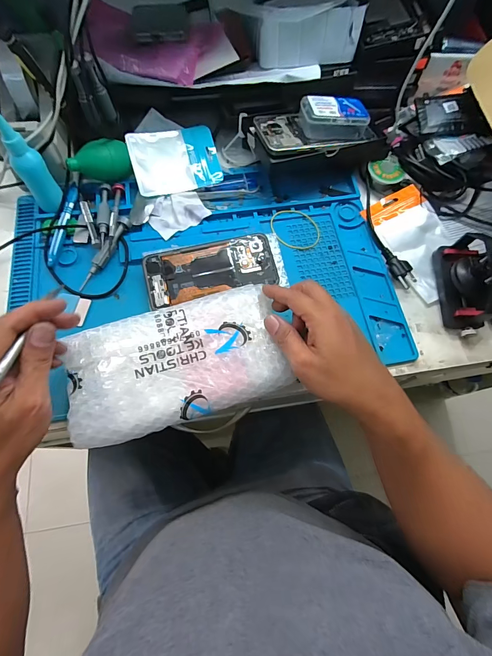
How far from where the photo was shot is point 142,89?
453 millimetres

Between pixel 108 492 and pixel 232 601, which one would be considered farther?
pixel 108 492

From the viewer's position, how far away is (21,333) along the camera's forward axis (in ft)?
0.895

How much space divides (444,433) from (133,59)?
1285mm

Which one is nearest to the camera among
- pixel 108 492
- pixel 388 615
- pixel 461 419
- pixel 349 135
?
pixel 388 615

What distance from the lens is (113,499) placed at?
1.650ft

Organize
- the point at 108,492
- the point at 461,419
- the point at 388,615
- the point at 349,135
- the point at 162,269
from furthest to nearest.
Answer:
the point at 461,419
the point at 108,492
the point at 349,135
the point at 162,269
the point at 388,615

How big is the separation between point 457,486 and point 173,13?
2.314 ft

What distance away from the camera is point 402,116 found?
52.1 cm

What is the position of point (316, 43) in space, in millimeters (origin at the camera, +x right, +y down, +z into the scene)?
(93, -380, 436)

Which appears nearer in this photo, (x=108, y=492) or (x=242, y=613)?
(x=242, y=613)

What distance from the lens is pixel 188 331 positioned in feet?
1.144

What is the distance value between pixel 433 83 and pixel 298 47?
0.224 m

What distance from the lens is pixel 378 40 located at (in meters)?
0.436

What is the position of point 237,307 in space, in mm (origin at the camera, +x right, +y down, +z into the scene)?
(-9, -23, 362)

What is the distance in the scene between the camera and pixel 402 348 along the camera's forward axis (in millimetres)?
398

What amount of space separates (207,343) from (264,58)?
397 mm

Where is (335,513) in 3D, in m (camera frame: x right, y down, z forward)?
(0.128, 0.266, 0.468)

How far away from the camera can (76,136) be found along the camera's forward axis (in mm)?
426

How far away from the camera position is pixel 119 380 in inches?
12.91

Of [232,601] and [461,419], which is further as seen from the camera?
[461,419]

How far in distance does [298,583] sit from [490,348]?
13.69 inches

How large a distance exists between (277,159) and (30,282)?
0.351 meters
